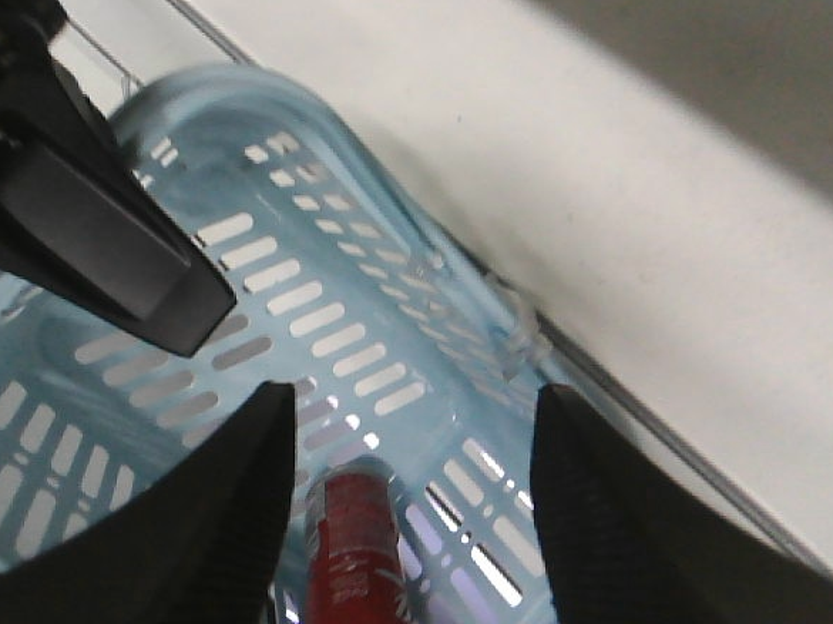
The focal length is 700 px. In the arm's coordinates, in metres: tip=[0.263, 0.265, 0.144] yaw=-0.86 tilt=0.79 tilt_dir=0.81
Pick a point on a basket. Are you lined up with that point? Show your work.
Basket: pixel (319, 311)
Where the gripper would land, going straight down: (457, 528)
Offset right in the picture ≈ -0.076 m
Offset up in the picture ≈ 0.113 m
Picture right, in the arm's axes = (cos(yaw), sin(yaw)) = (cos(-0.86), sin(-0.86)) = (0.652, -0.758)
Picture up, in the arm's axes = (-sin(yaw), cos(yaw)) = (0.758, 0.652)
Move = offset right * picture right + offset up * picture up = -0.076 * (0.652, -0.758) + 0.113 * (0.758, 0.652) = (0.036, 0.131) m
Goal = tip + move = (0.263, 0.265) + (0.036, 0.131) = (0.299, 0.396) m
Length of the move = sqrt(0.036^2 + 0.131^2) = 0.136 m
Lined up (within 0.02 m)? 0.136 >= 0.02, so no
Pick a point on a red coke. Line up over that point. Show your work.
Red coke: pixel (355, 544)
Where the gripper would land, going straight down: (457, 528)
Offset right in the picture ≈ -0.047 m
Offset up in the picture ≈ -0.010 m
Picture right, in the arm's axes = (cos(yaw), sin(yaw)) = (cos(-0.86), sin(-0.86)) = (0.652, -0.758)
Picture up, in the arm's axes = (-sin(yaw), cos(yaw)) = (0.758, 0.652)
Move = offset right * picture right + offset up * picture up = -0.047 * (0.652, -0.758) + (-0.010) * (0.758, 0.652) = (-0.038, 0.029) m
Goal = tip + move = (0.263, 0.265) + (-0.038, 0.029) = (0.225, 0.294) m
Length of the move = sqrt((-0.038)^2 + 0.029^2) = 0.048 m
Already lined up (within 0.02 m)? 0.048 >= 0.02, so no
